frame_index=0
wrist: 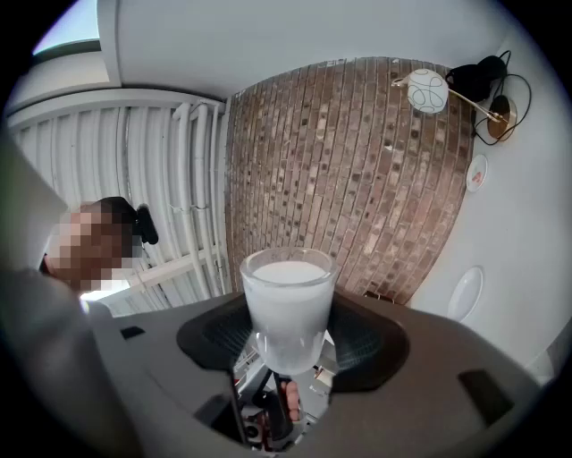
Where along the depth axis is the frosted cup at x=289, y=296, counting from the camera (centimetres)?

6.3 cm

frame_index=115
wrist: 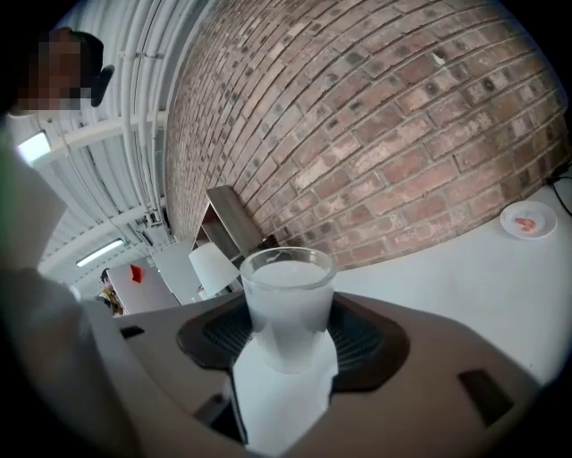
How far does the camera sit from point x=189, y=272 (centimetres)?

116.7 cm

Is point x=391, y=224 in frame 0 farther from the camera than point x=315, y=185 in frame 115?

yes

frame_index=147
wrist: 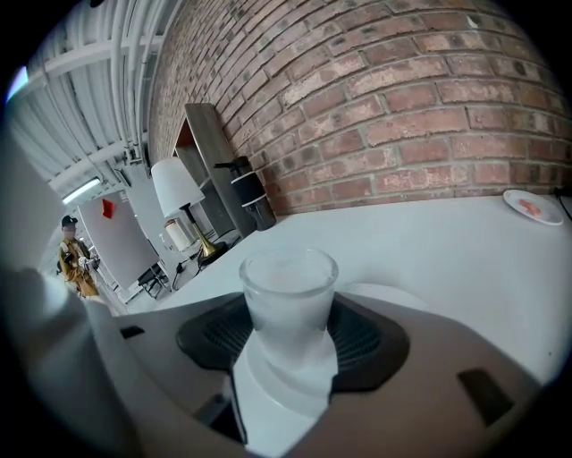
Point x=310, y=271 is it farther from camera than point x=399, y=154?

no

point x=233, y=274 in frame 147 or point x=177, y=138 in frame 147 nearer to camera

point x=233, y=274 in frame 147

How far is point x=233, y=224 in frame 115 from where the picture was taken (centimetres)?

55.6 cm

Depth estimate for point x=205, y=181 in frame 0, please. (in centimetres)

121.5 cm

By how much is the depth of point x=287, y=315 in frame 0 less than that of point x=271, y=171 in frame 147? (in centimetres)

38.3 cm

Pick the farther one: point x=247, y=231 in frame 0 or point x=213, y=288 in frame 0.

point x=213, y=288 in frame 0

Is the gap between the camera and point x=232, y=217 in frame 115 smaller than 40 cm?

no

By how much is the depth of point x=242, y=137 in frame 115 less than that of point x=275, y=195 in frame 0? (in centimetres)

49.2 cm

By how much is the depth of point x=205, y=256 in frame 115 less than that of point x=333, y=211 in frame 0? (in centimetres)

28.7 cm

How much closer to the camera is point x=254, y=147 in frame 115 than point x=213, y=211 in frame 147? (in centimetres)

21.1 cm

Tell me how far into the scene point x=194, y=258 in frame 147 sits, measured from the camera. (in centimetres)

51.9 cm

